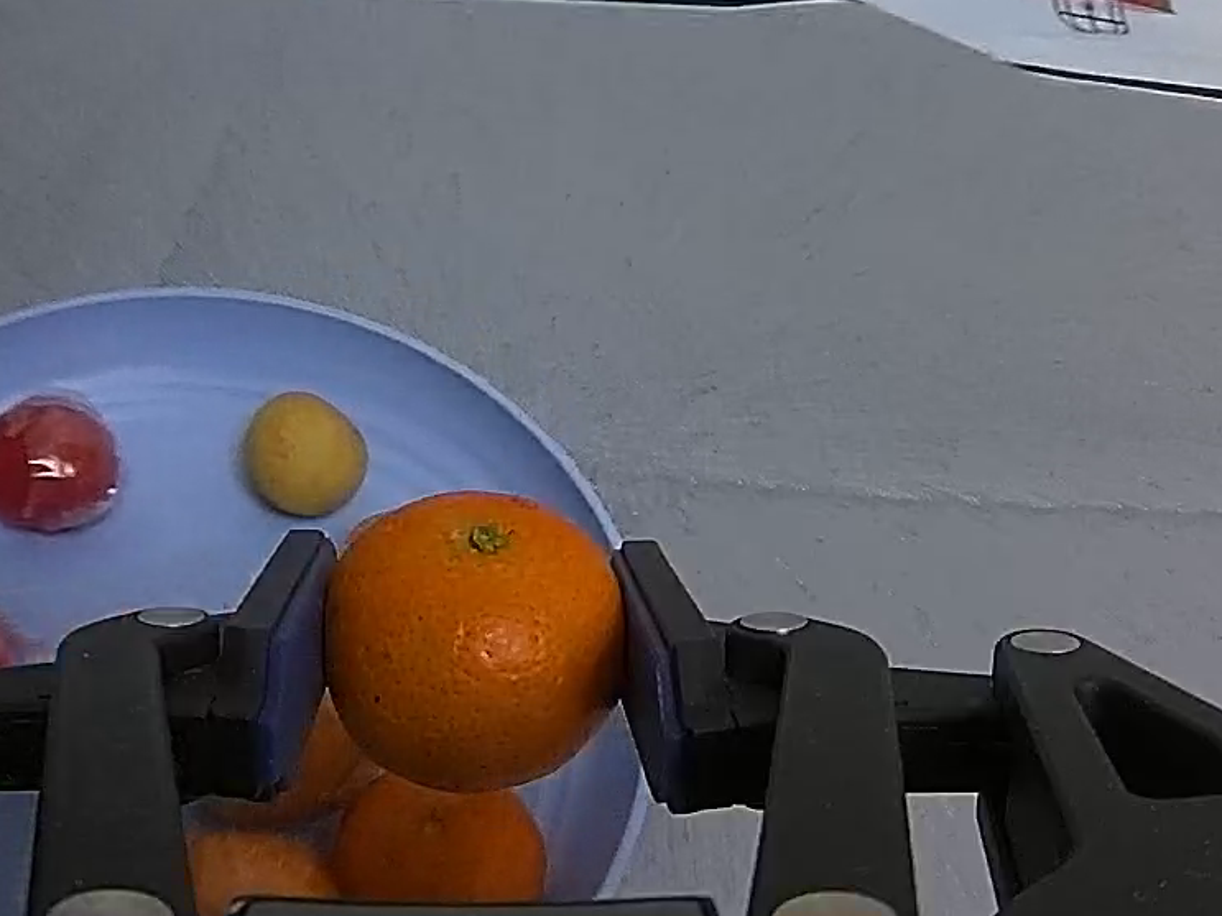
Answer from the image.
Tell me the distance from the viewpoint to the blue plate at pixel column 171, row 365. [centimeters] 29.1 cm
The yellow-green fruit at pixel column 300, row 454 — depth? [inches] 10.5 in
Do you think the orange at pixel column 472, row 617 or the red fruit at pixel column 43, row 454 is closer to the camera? the orange
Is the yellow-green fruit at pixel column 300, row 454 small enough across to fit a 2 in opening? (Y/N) Y
